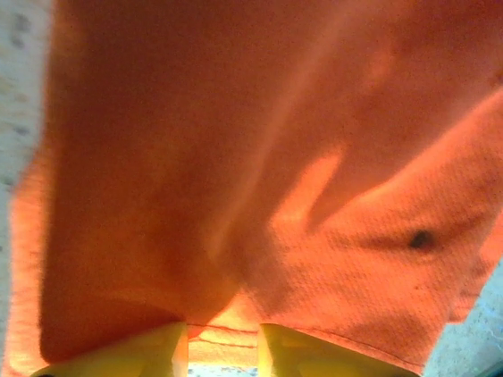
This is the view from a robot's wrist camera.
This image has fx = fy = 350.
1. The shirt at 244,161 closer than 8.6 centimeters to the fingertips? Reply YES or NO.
YES.
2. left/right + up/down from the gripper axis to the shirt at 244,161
Right 0.5 centimeters / up 4.6 centimeters.
